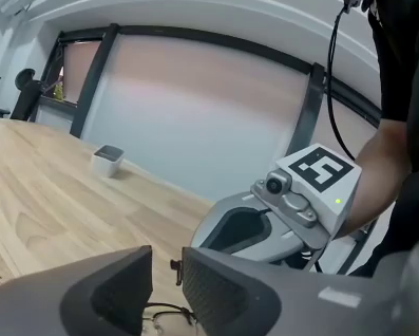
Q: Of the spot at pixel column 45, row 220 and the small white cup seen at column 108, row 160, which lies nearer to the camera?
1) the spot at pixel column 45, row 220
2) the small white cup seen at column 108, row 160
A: 1
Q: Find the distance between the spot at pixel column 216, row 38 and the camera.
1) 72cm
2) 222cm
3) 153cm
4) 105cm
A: 4
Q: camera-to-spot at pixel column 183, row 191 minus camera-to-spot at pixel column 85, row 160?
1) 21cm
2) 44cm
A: 1
